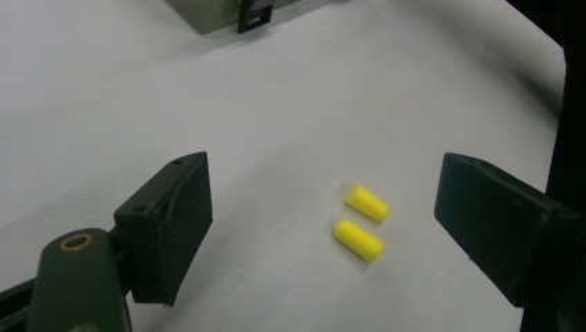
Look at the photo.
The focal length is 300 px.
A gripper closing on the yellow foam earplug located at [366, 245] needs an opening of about 1.1cm.
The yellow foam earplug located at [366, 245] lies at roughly 15.0cm from the camera.
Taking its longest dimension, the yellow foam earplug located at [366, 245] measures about 2.5cm.
